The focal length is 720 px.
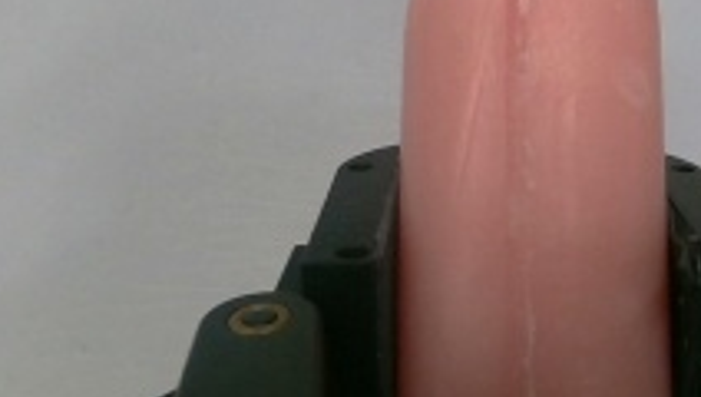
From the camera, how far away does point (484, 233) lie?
7.7 cm

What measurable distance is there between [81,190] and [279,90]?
0.150 ft

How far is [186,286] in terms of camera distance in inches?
6.06

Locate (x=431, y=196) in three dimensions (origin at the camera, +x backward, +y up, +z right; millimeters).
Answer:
(-82, 0, 10)

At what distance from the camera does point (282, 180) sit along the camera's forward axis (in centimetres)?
15.8

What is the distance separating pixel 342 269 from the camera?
7.9cm

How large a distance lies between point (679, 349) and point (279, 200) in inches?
3.81

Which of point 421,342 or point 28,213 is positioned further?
point 28,213

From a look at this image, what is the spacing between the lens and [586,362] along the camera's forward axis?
0.07 meters

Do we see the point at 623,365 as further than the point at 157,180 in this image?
No

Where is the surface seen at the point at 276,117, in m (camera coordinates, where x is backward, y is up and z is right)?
(-0.161, 0.017, -0.015)

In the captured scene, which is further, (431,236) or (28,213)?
(28,213)

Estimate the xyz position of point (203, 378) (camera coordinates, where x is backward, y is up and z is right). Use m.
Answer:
(-0.069, -0.017, -0.013)

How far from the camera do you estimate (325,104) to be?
0.16 meters

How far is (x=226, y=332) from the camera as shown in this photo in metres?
0.08

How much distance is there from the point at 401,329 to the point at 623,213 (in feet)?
0.10

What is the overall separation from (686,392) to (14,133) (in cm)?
14.2

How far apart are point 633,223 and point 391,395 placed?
1.36 inches

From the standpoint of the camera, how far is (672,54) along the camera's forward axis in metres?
0.16

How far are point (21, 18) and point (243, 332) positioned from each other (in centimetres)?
12.1

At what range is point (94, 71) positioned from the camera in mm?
166
